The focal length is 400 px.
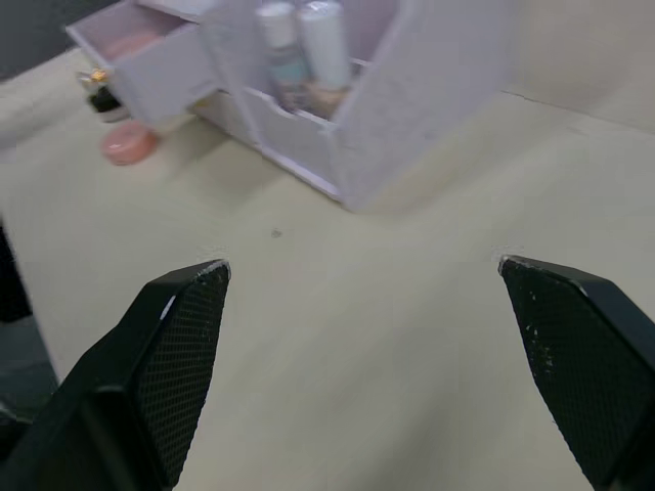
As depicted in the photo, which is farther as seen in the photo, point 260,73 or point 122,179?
point 122,179

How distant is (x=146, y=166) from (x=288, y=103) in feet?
0.599

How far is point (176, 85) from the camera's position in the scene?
0.945 feet

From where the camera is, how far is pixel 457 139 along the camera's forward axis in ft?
1.008

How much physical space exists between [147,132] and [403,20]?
28.9cm

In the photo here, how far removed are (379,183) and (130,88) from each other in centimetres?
18.2

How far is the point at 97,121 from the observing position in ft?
1.603

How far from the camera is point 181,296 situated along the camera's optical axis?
0.236 ft

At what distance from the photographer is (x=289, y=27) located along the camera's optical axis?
25.3 cm

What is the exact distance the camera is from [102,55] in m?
0.363

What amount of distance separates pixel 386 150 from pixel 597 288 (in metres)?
0.217

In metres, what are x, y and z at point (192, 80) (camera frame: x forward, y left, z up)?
(0.293, 0.097, 0.119)

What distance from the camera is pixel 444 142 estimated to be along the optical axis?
0.308 m

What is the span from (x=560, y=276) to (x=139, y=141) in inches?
16.13

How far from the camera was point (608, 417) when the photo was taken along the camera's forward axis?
64 millimetres

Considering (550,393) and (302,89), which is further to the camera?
(302,89)

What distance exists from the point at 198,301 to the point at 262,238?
0.209 m

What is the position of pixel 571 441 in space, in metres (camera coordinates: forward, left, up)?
(0.073, -0.046, -0.037)

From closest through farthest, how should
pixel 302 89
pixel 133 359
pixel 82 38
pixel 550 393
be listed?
1. pixel 133 359
2. pixel 550 393
3. pixel 302 89
4. pixel 82 38

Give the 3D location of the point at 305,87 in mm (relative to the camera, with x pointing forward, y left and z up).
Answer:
(273, 14, 105)

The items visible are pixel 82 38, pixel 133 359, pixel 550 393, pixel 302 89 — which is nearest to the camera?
pixel 133 359

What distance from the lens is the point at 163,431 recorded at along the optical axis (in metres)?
0.063

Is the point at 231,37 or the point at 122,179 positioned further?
the point at 122,179
